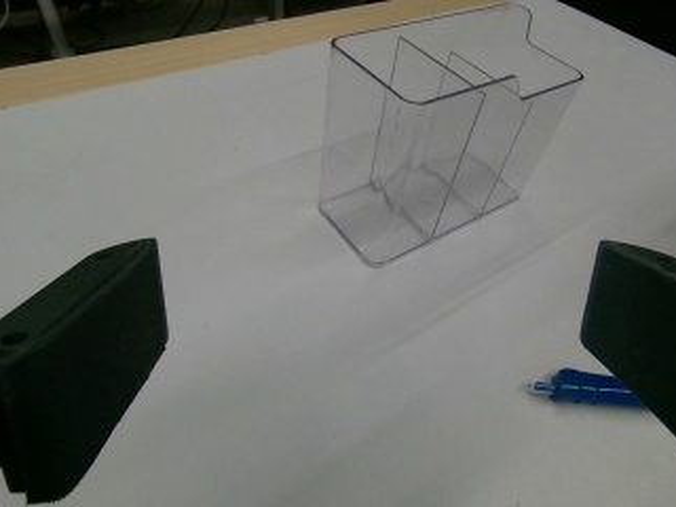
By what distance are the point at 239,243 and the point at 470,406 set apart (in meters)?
0.145

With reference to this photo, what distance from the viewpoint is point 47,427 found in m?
0.063

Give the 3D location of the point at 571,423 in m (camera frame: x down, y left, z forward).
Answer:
(0.077, -0.105, 0.203)

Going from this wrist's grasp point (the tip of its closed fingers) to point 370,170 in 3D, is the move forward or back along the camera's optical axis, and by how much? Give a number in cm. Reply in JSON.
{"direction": "forward", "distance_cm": 10.4}

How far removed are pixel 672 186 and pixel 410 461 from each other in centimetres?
28.9

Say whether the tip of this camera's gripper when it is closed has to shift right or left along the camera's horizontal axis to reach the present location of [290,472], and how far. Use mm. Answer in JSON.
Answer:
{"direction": "left", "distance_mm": 30}

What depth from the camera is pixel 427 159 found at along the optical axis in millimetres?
204

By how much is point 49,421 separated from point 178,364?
149 millimetres

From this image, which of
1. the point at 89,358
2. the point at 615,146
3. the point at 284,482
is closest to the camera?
the point at 89,358

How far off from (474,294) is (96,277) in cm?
20.5

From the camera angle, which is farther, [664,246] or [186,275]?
[664,246]

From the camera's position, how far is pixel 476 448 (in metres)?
0.192

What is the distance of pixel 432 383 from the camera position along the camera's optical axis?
21.1cm

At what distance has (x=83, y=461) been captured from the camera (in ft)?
0.225

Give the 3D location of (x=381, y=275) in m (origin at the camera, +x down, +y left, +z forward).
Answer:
(0.012, -0.023, 0.250)

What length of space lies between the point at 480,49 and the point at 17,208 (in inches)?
10.92

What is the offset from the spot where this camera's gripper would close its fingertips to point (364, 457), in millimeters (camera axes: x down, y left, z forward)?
(81, 1, 75)

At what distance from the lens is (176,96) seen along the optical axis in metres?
0.343

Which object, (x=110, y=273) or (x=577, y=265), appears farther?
(x=577, y=265)

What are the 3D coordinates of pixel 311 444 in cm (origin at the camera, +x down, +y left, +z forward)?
(7.9, 1.1, 18.8)

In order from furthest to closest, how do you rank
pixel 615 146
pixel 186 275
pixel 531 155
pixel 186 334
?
pixel 615 146, pixel 531 155, pixel 186 275, pixel 186 334

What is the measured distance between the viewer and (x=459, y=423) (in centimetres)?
19.9

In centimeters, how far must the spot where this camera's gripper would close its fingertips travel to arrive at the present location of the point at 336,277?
13.6

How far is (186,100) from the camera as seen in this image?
0.340 m

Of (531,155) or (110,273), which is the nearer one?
(110,273)

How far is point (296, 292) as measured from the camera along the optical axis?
0.777 feet

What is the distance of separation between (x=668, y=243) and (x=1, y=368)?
1.126 feet
